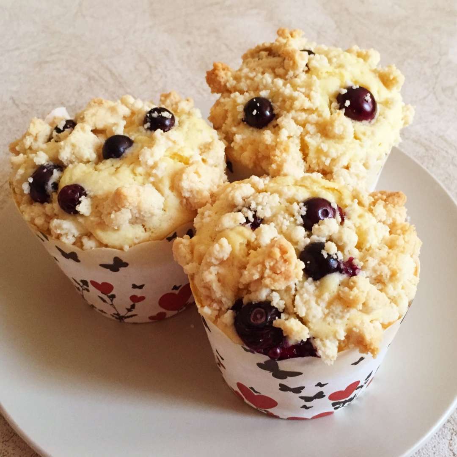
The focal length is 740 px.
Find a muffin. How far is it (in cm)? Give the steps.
Location: (301, 284)
Edges: (293, 416), (306, 175)
Span in the image = sqrt((306 - 293)**2 + (416 - 175)**2) = 241 px
True span ~ 7.2 cm
Depth = focal length * true span / span in the image = 740 * 7.2 / 241 = 22.1 cm
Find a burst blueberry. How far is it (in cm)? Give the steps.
Location: (266, 332)
Edges: (232, 307), (317, 356)
Span in the image = sqrt((317 - 232)**2 + (356 - 307)**2) = 98 px
True span ~ 2.8 cm
Depth = focal length * true span / span in the image = 740 * 2.8 / 98 = 21.1 cm
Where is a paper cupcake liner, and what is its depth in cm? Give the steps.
Location: (295, 377)
Edges: (221, 371), (370, 381)
Span in the image = sqrt((370 - 221)**2 + (381 - 371)**2) = 149 px
True span ~ 4.7 cm
Depth = focal length * true span / span in the image = 740 * 4.7 / 149 = 23.3 cm
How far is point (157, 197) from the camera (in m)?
0.244
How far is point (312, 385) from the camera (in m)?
0.226
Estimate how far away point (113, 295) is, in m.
0.269
